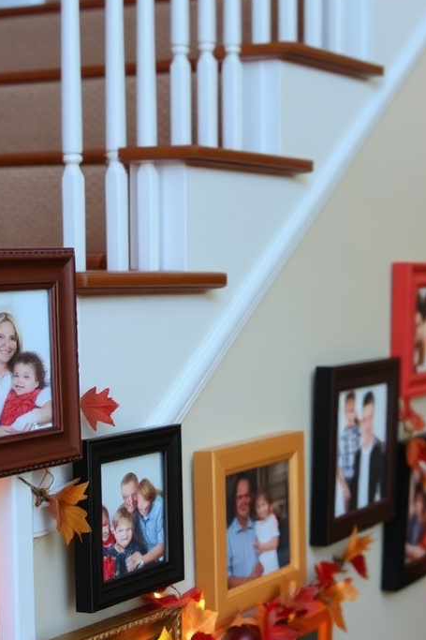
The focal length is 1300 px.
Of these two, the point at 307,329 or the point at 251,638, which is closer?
the point at 251,638

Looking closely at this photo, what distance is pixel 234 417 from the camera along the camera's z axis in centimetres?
202

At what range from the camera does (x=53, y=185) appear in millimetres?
2165

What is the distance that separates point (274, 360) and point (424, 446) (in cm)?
62

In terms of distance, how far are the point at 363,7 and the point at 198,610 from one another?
1.18m

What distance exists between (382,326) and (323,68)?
0.55 meters

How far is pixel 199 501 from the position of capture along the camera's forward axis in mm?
1905

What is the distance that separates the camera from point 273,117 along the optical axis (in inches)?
83.2

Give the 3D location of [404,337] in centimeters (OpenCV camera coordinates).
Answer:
(38, 4, 259)

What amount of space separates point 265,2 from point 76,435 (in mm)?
934

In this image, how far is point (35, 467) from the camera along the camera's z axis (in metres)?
1.48

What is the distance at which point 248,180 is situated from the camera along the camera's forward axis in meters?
2.01

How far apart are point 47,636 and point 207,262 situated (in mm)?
594

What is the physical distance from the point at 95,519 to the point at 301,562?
62 cm

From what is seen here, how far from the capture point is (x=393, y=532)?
2547 millimetres

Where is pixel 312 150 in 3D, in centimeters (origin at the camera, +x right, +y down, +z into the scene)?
(17, -29, 223)

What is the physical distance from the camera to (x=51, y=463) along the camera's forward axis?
1.50m

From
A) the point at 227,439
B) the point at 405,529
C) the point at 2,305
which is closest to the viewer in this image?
the point at 2,305

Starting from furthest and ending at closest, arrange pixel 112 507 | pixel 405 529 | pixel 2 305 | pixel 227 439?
pixel 405 529 → pixel 227 439 → pixel 112 507 → pixel 2 305

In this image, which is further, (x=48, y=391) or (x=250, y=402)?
(x=250, y=402)

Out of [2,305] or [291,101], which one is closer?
[2,305]

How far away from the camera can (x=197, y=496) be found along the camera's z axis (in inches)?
75.1

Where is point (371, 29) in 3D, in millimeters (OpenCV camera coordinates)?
(290, -531, 2404)
